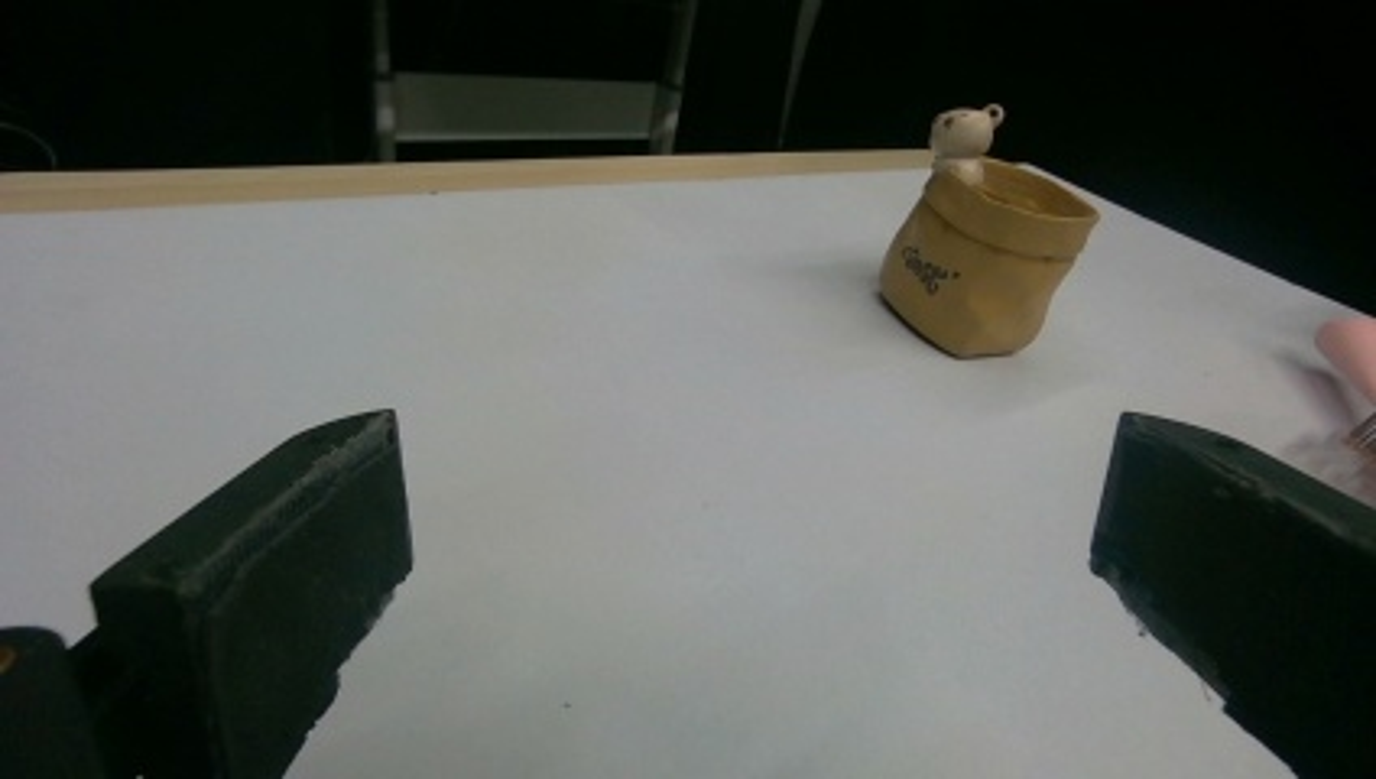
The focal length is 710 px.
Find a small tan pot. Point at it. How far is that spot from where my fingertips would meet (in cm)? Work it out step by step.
Where the fingertips would meet: pixel (748, 436), depth ≈ 11.4 cm
Small tan pot: pixel (991, 235), depth ≈ 31.2 cm
Ahead = object depth − fingertip depth = 31.2 − 11.4 = 19.8 cm
Right of the fingertips ≈ 12.5 cm
Down from the fingertips ≈ -7.6 cm
Straight-line distance = √(ahead² + right² + down²) = √(19.8² + 12.5² + (-7.6)²) = 24.6 cm
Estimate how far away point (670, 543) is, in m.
0.22
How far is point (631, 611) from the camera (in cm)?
19.6
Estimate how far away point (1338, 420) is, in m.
0.38
